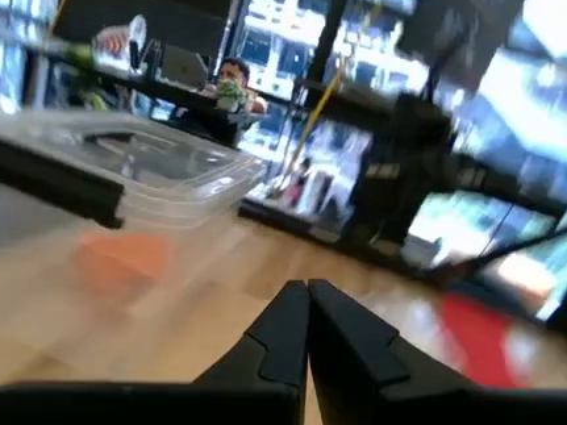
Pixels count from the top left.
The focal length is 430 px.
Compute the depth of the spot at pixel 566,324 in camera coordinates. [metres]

about 0.732 metres

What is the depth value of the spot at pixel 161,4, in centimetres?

about 317.7 centimetres

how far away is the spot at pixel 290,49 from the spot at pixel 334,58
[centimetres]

about 196.6 centimetres

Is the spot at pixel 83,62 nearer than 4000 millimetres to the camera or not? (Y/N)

Y

